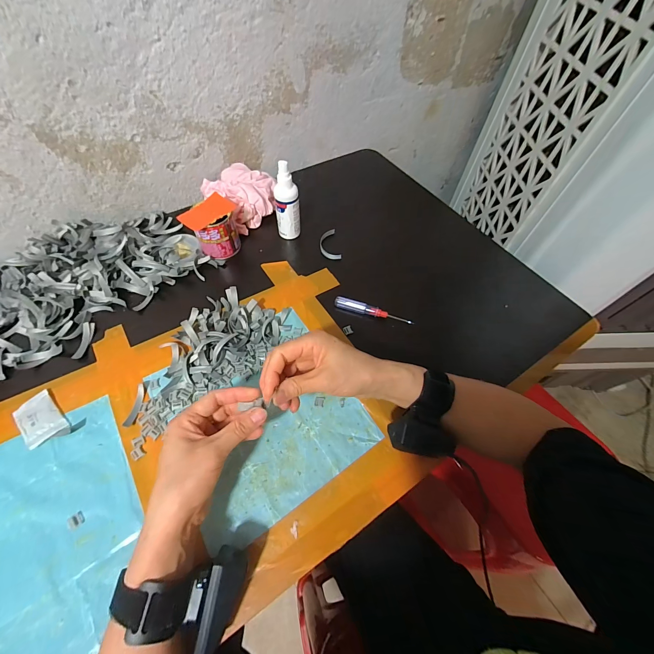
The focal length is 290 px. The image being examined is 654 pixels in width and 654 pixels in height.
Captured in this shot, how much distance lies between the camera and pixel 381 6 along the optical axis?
1.685 feet

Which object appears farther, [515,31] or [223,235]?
[515,31]

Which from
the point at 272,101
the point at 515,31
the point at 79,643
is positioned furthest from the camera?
the point at 515,31

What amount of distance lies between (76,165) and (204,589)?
570mm

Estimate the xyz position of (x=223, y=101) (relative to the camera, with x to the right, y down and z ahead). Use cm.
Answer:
(-17.0, -37.0, 48.4)

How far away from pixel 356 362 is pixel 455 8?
0.763 meters

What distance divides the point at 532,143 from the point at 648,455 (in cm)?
121.7

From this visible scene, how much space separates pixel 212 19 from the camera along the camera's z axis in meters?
0.409

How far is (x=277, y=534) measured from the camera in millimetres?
303

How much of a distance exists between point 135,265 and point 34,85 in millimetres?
233

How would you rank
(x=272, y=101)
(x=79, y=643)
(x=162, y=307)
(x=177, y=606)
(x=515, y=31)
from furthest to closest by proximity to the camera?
(x=515, y=31), (x=272, y=101), (x=162, y=307), (x=79, y=643), (x=177, y=606)

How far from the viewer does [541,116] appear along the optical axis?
1.903 ft

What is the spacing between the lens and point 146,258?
0.472m

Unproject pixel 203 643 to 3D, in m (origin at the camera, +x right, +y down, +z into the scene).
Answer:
(-0.099, 0.253, 0.236)

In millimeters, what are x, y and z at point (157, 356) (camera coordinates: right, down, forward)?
(-234, 41, 406)

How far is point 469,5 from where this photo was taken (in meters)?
0.603

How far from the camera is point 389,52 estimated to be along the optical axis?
57.9 centimetres

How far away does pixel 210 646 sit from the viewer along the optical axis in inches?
9.39

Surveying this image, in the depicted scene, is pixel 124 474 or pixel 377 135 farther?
pixel 377 135

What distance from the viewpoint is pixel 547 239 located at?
58.5 centimetres

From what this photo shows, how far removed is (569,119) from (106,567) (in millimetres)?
906

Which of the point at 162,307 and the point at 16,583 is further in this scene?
the point at 162,307

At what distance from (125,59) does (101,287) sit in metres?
0.307
